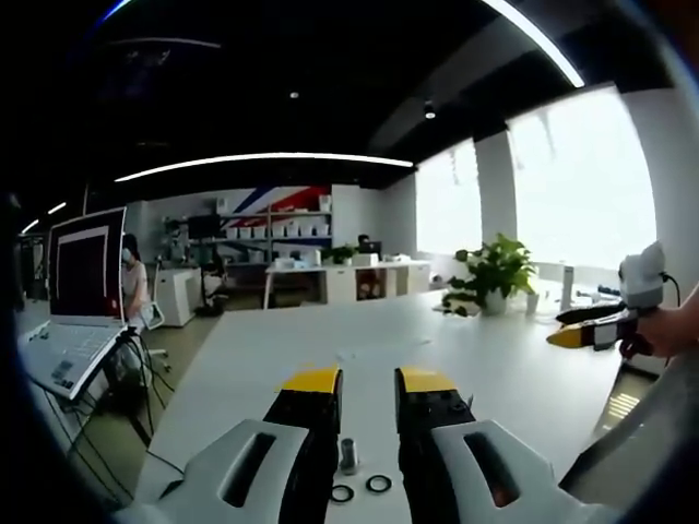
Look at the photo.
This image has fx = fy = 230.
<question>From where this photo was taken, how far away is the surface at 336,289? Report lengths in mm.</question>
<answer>About 3116 mm from the camera.</answer>
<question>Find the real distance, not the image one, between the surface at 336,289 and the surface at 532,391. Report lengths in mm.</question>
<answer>Somewhere around 2864 mm.</answer>
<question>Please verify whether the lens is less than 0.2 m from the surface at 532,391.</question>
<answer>no</answer>
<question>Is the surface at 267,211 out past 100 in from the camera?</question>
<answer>yes</answer>
